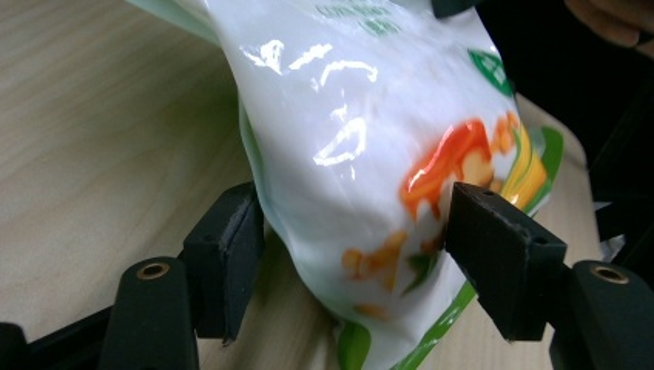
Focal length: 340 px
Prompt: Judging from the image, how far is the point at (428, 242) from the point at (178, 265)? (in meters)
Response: That's roughly 0.058m.

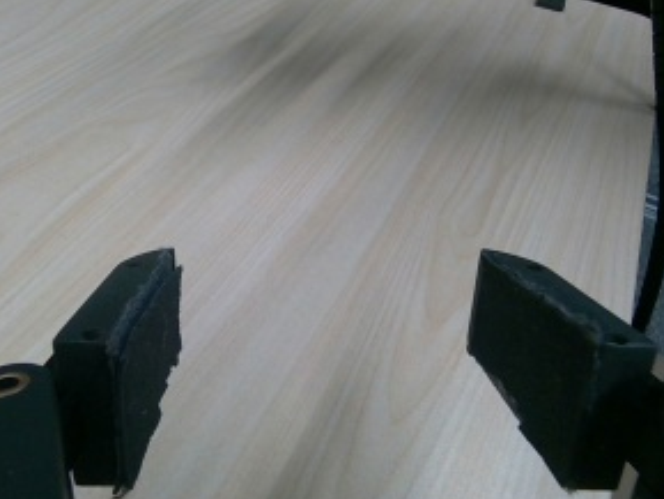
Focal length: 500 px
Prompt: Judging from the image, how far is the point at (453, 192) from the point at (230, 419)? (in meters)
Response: That's roughly 0.149m.

